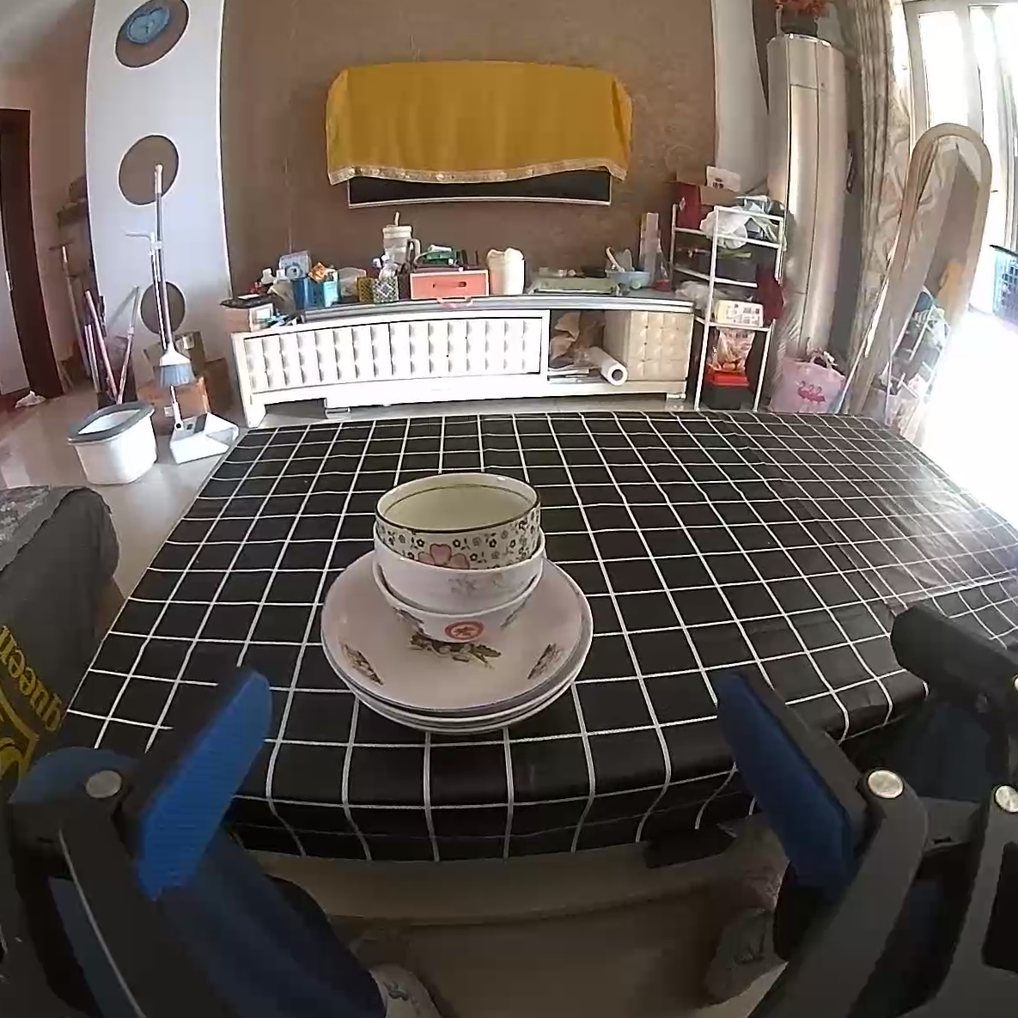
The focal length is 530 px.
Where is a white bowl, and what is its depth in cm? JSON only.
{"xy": [423, 584], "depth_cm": 30.7}
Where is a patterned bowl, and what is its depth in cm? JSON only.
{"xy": [475, 502], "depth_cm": 35.8}
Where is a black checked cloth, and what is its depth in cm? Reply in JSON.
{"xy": [752, 541], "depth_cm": 50.3}
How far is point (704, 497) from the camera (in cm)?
57.6
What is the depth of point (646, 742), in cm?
31.2
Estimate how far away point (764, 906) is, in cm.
44.5
